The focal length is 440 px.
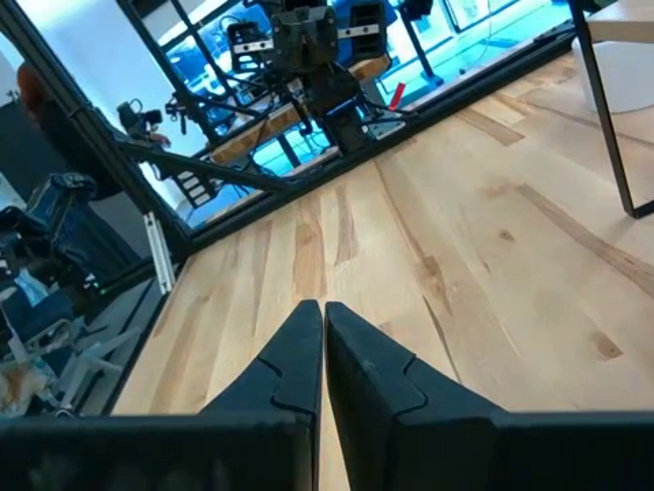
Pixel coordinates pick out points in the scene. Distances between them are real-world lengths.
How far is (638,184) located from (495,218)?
0.354 ft

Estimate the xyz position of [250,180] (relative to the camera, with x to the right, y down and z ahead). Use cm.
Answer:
(-13.2, -11.1, 75.0)

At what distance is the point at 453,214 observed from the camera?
0.464m

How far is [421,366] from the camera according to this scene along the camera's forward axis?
74 millimetres

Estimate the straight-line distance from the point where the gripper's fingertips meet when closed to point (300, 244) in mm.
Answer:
487

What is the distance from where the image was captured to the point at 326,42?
0.509m

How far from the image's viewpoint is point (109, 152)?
0.697 m

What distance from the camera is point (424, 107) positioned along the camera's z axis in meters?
0.741

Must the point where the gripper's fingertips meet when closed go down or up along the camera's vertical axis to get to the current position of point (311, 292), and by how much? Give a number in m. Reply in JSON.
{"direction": "down", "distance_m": 0.032}

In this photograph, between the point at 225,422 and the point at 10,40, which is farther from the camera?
the point at 10,40

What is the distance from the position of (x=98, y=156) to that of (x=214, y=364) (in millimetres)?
446

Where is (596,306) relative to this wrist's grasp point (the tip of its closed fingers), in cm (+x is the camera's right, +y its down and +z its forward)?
(16.6, 2.0, 18.0)

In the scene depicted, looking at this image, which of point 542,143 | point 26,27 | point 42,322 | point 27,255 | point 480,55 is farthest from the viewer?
point 480,55

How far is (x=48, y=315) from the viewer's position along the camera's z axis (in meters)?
2.121

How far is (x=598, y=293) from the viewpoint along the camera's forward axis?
0.297 m

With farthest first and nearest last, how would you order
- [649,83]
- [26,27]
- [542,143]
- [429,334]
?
[26,27] > [542,143] > [649,83] > [429,334]

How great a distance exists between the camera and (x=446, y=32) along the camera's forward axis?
14.000ft

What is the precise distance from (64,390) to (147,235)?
87.53 inches

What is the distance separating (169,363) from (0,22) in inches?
21.99

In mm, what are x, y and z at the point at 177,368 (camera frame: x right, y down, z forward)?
(-168, 138, 485)

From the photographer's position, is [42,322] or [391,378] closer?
[391,378]

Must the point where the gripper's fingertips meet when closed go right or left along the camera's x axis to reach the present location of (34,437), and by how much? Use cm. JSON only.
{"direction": "left", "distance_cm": 2.4}

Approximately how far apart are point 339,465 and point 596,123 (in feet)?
1.385

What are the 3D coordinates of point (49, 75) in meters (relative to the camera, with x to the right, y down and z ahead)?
(-0.421, -0.258, 0.636)

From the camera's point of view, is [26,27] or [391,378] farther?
[26,27]

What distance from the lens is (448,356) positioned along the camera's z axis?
313 millimetres

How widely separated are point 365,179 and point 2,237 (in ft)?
2.087
